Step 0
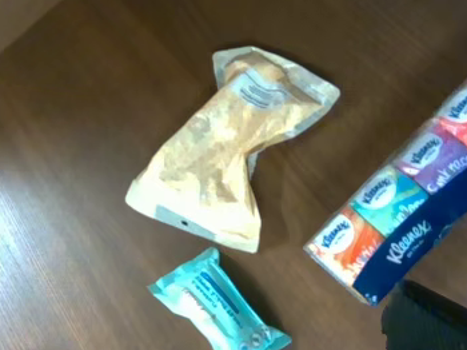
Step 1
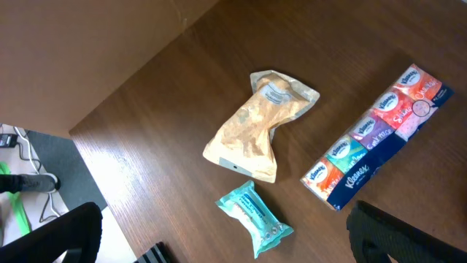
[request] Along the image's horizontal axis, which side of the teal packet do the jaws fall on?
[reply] left
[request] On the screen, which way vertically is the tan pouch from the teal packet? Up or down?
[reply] up
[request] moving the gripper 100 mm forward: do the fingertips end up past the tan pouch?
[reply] no
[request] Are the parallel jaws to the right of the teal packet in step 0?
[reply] no
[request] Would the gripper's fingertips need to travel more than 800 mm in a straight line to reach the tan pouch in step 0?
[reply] no
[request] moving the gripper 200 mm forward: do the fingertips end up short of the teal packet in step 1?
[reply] yes
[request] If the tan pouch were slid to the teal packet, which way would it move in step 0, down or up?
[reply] down
